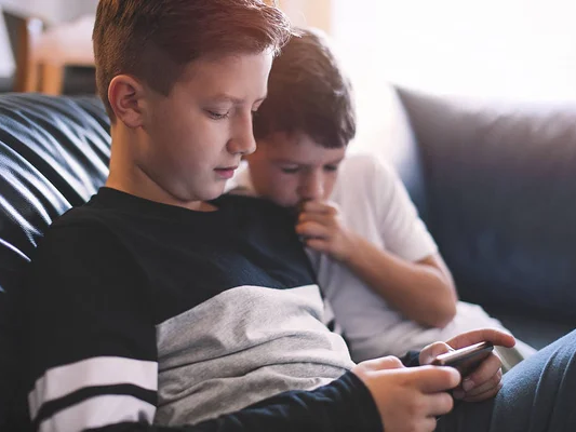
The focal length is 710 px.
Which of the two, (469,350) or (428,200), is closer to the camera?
(469,350)

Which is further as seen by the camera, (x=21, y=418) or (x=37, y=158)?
(x=37, y=158)

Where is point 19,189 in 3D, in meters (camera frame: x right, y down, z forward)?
(-0.31, -0.03, 0.81)

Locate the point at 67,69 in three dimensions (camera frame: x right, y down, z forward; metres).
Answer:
(-0.84, -0.56, 2.69)

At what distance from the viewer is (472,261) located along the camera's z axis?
1.63m

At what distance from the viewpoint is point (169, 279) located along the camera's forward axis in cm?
77

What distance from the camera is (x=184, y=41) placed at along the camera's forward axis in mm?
779

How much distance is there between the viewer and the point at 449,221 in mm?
1668

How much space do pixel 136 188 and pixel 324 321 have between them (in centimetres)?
33

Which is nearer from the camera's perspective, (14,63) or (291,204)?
(291,204)

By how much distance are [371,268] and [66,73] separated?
1977mm

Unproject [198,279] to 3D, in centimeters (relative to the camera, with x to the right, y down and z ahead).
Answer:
(-10, 7, 79)

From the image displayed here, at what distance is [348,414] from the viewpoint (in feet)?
2.25

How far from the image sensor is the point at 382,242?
120cm

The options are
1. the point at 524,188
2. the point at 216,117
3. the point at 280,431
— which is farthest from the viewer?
the point at 524,188

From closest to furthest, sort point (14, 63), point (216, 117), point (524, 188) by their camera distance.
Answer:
point (216, 117), point (524, 188), point (14, 63)

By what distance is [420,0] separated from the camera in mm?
2676

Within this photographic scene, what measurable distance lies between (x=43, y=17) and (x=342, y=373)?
260cm

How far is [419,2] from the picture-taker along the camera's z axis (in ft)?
8.78

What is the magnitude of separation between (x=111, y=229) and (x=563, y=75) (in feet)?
7.05

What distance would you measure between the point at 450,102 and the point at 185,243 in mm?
1160

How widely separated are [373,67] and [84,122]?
6.08 ft

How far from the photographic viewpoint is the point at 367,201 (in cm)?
119
